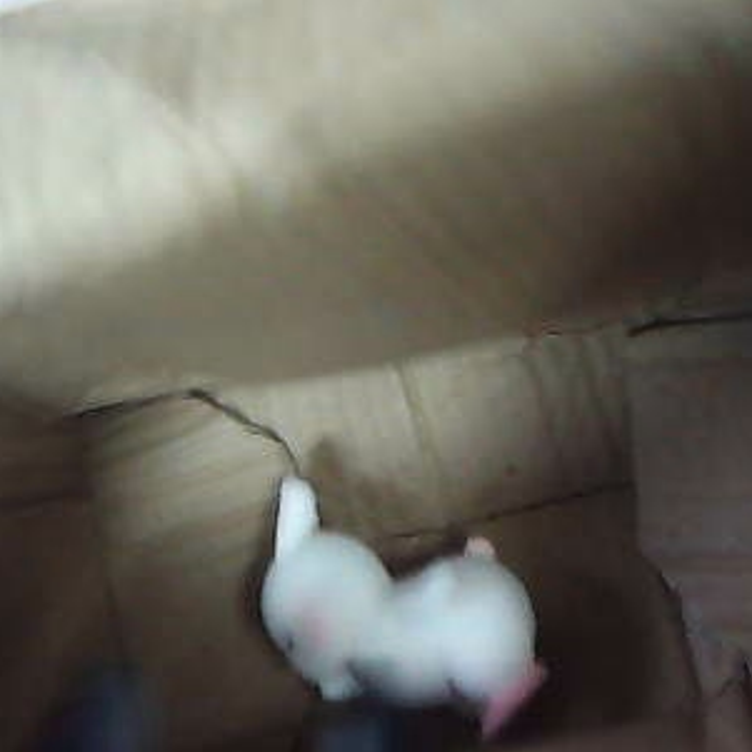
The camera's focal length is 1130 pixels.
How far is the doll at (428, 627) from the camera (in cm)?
25.5
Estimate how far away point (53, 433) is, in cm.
27.1
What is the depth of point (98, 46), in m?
0.181
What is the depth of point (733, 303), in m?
0.243
